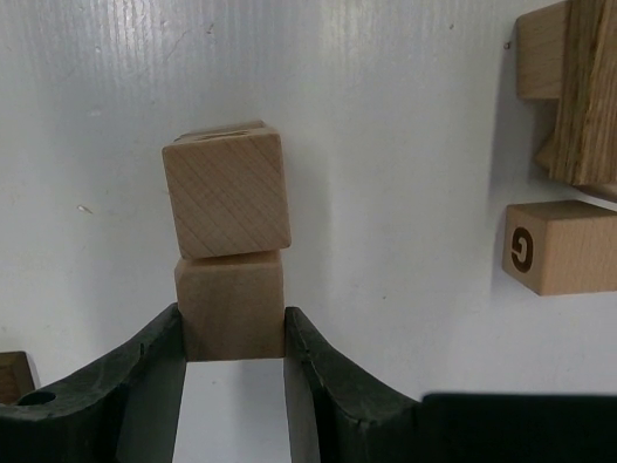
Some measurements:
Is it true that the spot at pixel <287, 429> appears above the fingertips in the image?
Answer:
nope
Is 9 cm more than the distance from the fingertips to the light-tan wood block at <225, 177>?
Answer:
yep
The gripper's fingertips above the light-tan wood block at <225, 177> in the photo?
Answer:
nope
